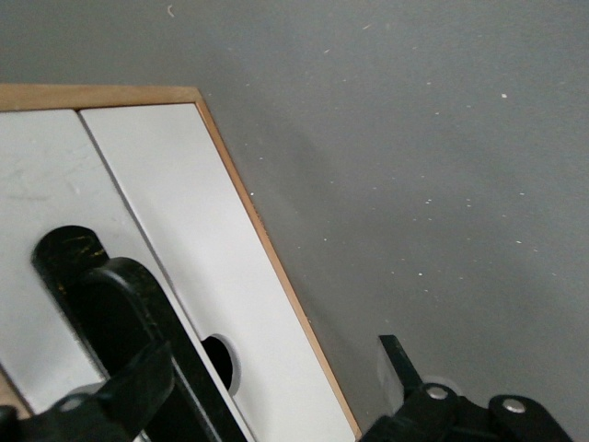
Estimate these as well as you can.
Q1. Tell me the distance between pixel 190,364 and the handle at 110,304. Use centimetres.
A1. 4.2

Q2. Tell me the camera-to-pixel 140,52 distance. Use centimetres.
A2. 28.6

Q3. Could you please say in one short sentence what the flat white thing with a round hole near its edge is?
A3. It is a white panel with brown edging.

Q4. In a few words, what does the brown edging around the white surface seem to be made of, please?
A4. Wood or wood-look material

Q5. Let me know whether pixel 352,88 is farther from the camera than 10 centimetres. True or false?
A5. true

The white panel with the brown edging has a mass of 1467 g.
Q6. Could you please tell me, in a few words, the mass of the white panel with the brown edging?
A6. 1467 g

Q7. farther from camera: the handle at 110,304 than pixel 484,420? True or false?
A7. true

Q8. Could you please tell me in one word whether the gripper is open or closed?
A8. Open

